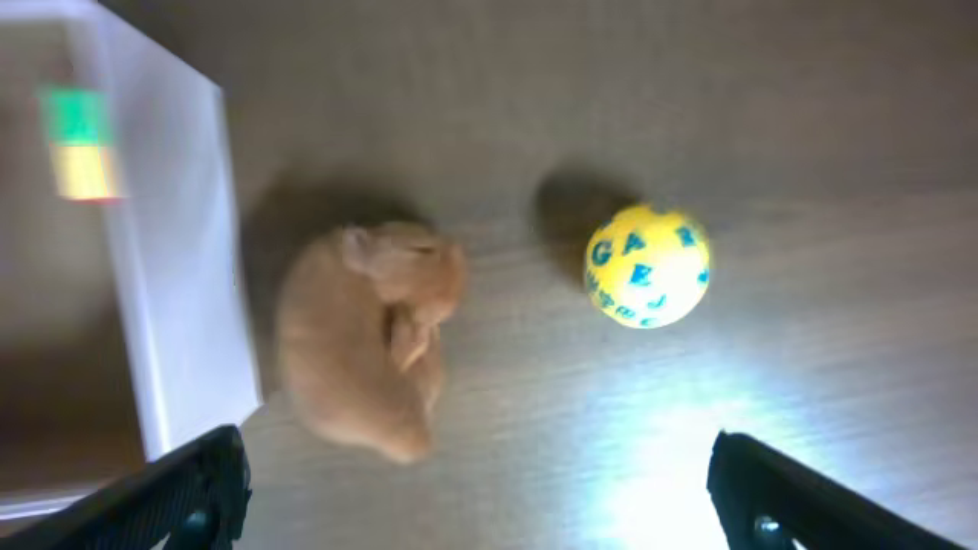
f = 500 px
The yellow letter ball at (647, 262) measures 6.0 cm across.
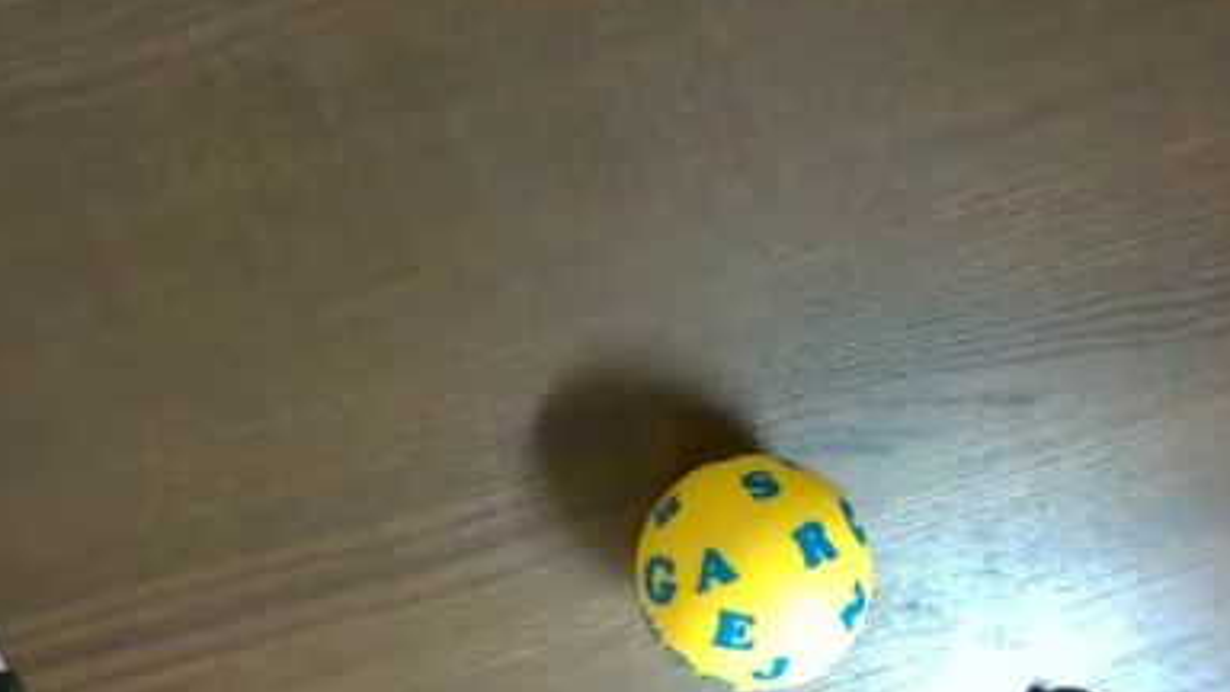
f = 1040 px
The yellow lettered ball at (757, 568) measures 6.1 cm across.
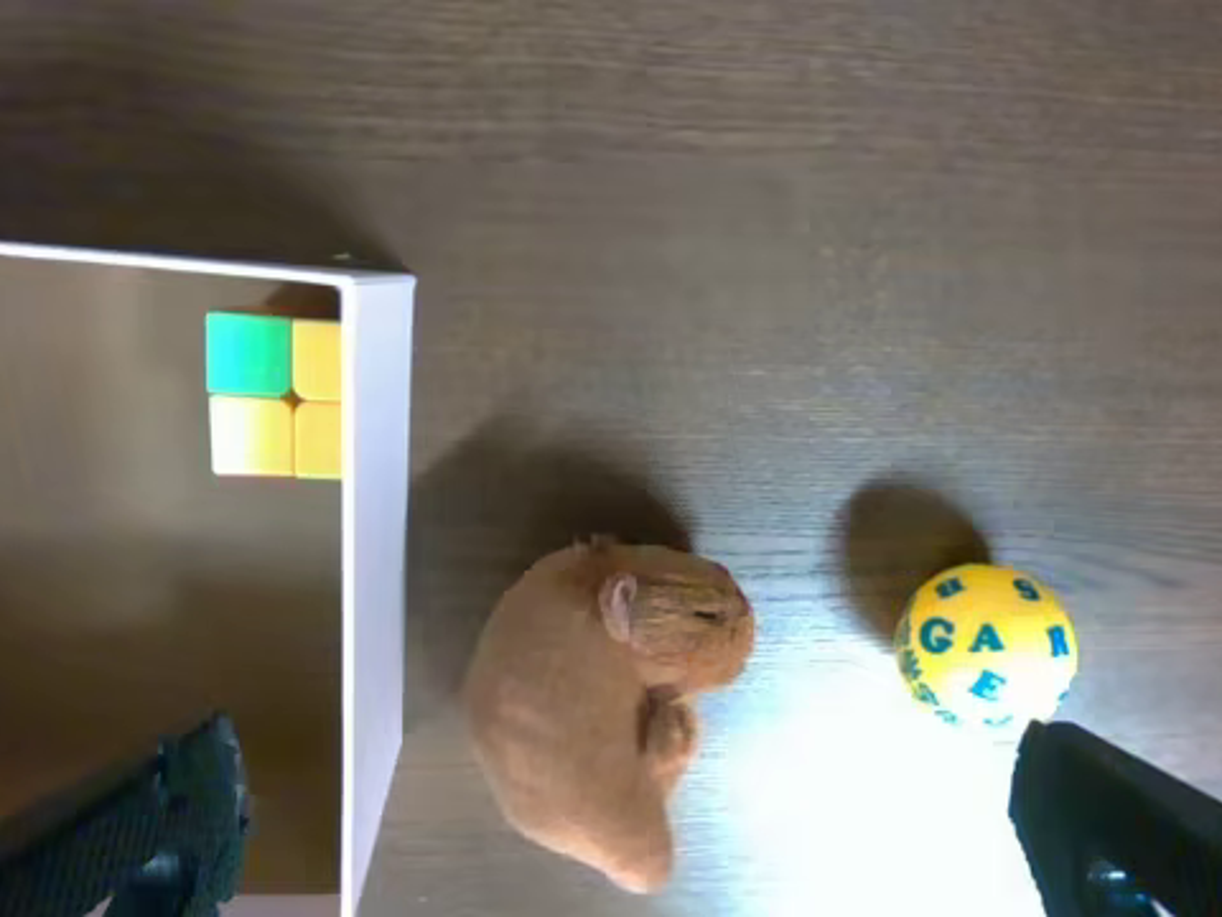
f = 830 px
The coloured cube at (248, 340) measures 2.4 cm across.
